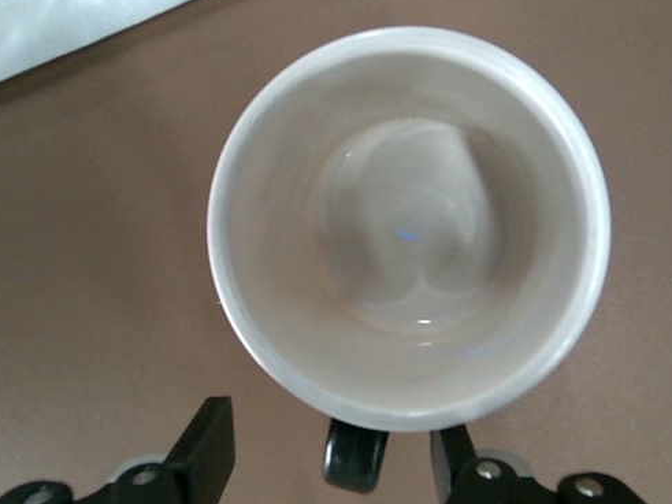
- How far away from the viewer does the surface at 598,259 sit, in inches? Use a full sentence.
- The range from the camera to the surface at 598,259 is 4.8 in.
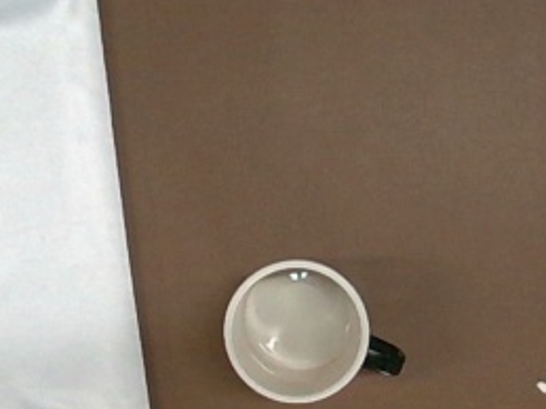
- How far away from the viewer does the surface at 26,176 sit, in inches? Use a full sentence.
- The range from the camera to the surface at 26,176 is 24.6 in.
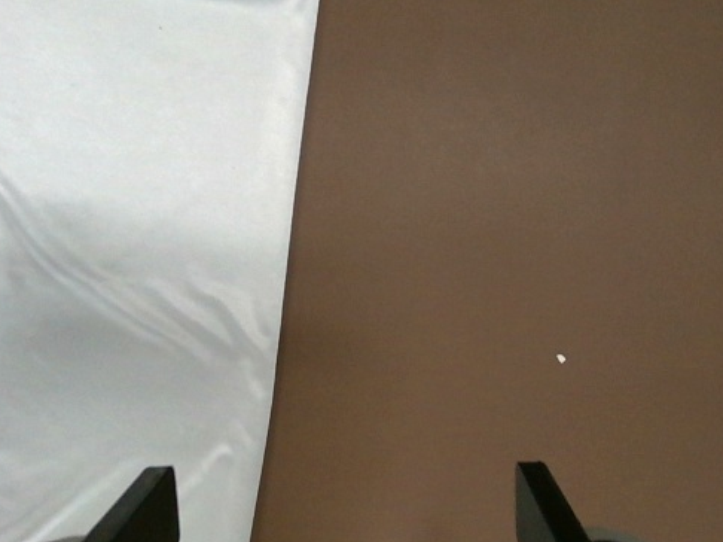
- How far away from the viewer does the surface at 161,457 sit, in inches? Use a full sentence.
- The range from the camera to the surface at 161,457 is 24.3 in.
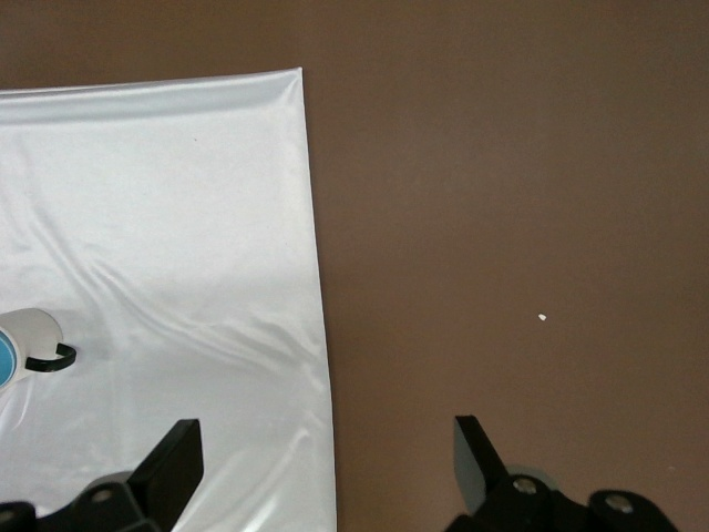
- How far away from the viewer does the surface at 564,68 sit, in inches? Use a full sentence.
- The range from the camera to the surface at 564,68 is 21.7 in.
